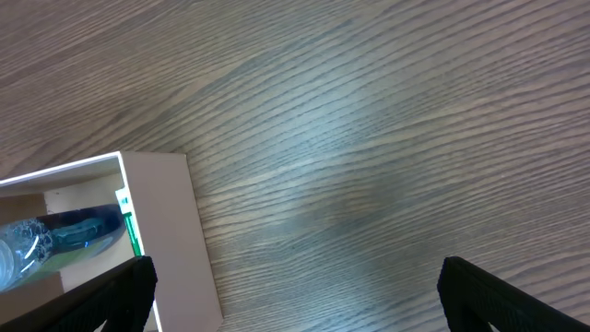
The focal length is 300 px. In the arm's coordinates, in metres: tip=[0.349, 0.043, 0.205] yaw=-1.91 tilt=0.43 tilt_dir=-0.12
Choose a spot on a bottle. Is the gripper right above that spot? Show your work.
Bottle: at (48, 241)
Going straight down, the gripper lands at: (314, 196)
Gap right in the picture: about -0.218 m
Gap up in the picture: about -0.031 m
Picture right, in the arm's axes = (cos(yaw), sin(yaw)) = (cos(-1.91), sin(-1.91)) = (-0.333, -0.943)
Picture up, in the arm's axes = (-sin(yaw), cos(yaw)) = (0.943, -0.333)
Move = gap right * picture right + gap up * picture up = -0.218 * (-0.333, -0.943) + (-0.031) * (0.943, -0.333) = (0.043, 0.216) m
Target = tip + move = (0.349, 0.043) + (0.043, 0.216) = (0.392, 0.259) m
Distance to move = sqrt(0.043^2 + 0.216^2) = 0.220 m
Lined up (within 0.02 m)? 0.220 >= 0.02, so no
